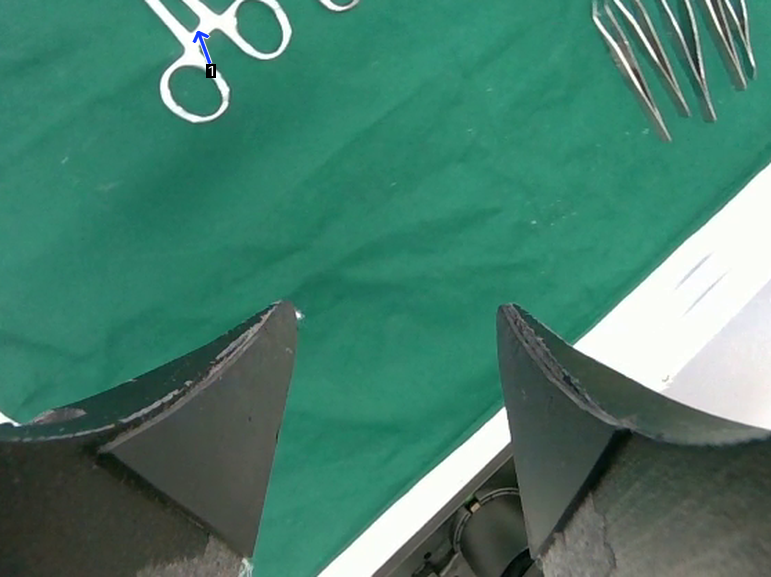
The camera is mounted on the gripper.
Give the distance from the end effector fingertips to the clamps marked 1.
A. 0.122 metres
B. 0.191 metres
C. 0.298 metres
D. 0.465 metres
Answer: B
